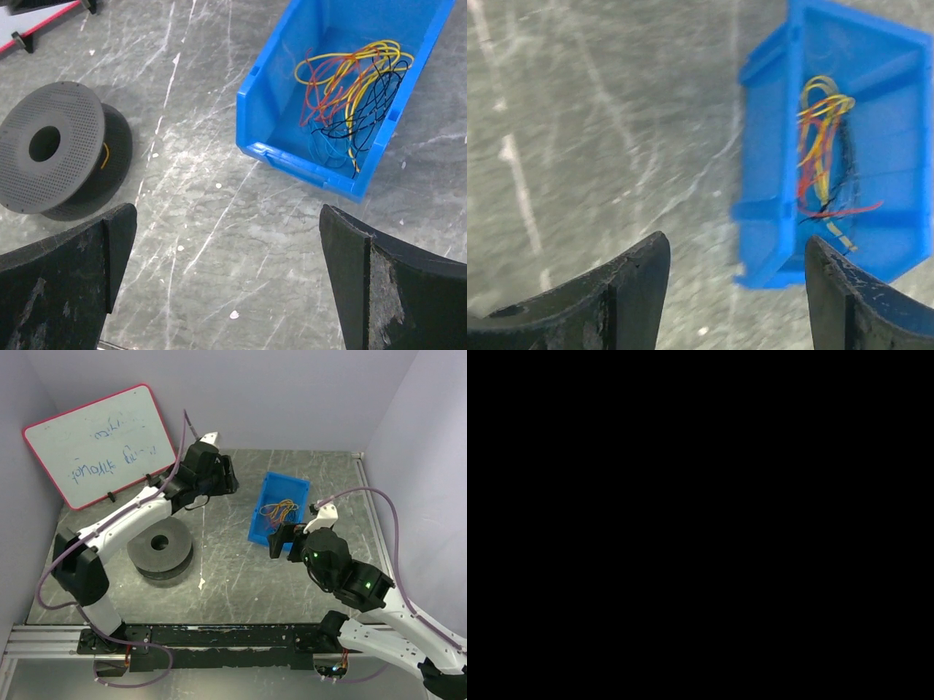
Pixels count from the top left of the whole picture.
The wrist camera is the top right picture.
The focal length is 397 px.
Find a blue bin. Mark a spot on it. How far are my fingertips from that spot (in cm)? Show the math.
Where the fingertips would meet: pixel (736, 240), depth: about 14.9 cm
Blue bin: pixel (765, 155), depth: about 33.8 cm
Forward = object depth - fingertip depth = 33.8 - 14.9 = 18.9 cm
Right of the fingertips: about 1.8 cm
Down from the fingertips: about -5.0 cm
Distance = sqrt(forward^2 + right^2 + down^2) = sqrt(18.9^2 + 1.8^2 + (-5.0)^2) = 19.6 cm
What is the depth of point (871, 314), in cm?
7.6
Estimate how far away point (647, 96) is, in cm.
36.4
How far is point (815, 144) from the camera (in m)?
0.419
